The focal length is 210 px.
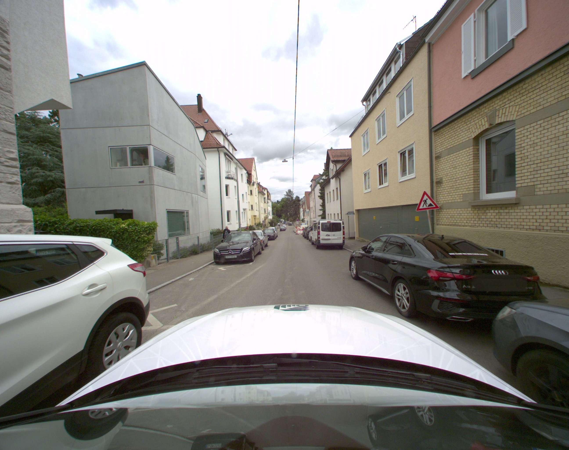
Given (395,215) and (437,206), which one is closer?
(437,206)

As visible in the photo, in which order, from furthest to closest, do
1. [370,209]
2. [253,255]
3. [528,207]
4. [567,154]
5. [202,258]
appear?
[370,209]
[202,258]
[253,255]
[528,207]
[567,154]

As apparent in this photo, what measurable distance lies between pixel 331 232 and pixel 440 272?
36.6 feet

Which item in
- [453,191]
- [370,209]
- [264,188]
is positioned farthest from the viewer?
[264,188]

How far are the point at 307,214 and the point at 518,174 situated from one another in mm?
64018

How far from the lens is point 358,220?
18600 millimetres

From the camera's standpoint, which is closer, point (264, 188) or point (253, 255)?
point (253, 255)

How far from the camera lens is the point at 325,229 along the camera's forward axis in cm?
1439

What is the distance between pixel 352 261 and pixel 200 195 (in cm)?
1459

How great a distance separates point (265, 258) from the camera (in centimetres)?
1111

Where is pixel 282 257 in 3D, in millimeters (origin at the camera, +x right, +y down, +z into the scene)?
(-298, 1719, 10966)

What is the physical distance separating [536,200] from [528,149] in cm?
120

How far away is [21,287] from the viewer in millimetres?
2109

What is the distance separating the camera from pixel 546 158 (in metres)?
4.68

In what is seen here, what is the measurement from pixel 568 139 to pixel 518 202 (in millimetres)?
1543

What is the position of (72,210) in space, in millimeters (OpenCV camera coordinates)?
(-11322, -668, 11137)

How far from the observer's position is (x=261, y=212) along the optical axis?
57.7 m

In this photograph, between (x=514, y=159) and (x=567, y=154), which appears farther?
(x=514, y=159)

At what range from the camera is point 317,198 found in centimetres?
4599

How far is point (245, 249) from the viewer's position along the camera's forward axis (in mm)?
9631

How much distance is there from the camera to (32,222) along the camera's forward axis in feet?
15.3

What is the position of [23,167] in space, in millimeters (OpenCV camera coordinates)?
(-5751, -1189, 4613)

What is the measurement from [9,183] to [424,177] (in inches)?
484
